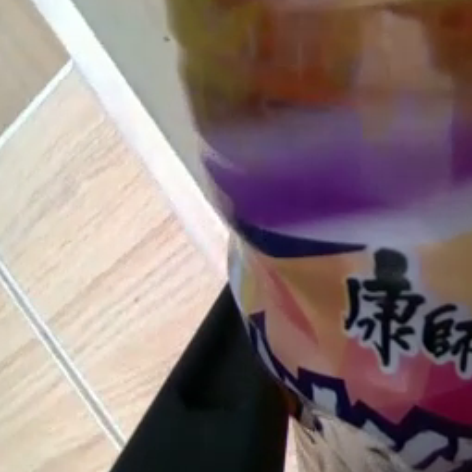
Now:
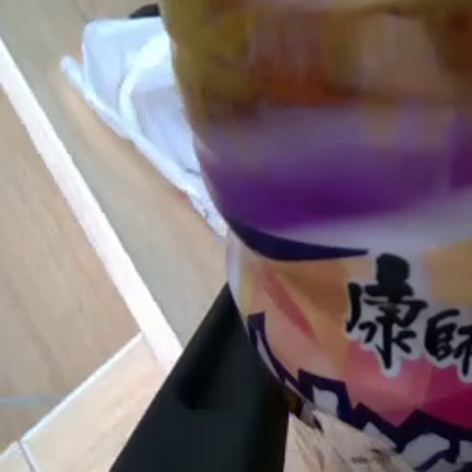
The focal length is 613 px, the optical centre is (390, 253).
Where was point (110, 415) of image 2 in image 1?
[49, 161]
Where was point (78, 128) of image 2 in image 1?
out of view
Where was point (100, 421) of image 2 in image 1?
[39, 168]
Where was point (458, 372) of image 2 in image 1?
moved
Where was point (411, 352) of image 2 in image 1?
moved
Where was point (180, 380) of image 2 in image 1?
on the gripper
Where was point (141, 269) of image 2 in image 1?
out of view
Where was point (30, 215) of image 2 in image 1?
out of view
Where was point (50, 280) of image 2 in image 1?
out of view
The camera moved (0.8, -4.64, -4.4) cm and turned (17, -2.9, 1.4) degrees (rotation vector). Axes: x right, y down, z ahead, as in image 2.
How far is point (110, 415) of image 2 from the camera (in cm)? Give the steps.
Same point in image 1: (49, 161)
Lens distortion: small
Corrected for the turn = (49, 161) rotated by (-17, 2.9, -1.4) degrees = (88, 352)
Disparity in y = 352 - 415 = -63 px
Pixels from centre = 352 - 253 = 99 px
Depth = (focal length * move down - pixels from centre * move ahead) / disparity = (613 * (-4.64) - 99 * (-4.4)) / (-63) = (-2844.32 - (-435.6)) / (-63) = -2408.72 / (-63) = 38.2 cm
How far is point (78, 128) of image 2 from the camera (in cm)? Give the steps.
Same point in image 1: out of view, so can't triangulate
Depth ≈ 41.8 cm
